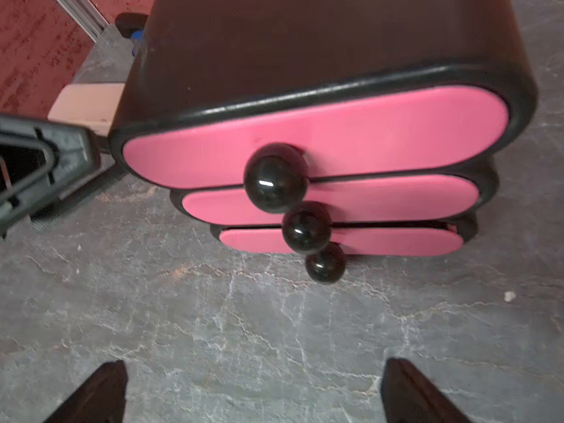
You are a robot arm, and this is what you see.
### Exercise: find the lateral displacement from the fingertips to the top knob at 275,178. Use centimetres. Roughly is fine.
1 cm to the right

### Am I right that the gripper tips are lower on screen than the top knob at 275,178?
yes

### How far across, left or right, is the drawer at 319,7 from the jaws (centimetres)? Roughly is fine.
3 cm to the right

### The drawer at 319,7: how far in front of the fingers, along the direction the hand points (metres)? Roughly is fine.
0.10 m

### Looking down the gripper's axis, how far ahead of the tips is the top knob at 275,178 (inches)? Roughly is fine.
3 in

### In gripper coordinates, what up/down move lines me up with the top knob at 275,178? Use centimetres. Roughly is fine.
3 cm up

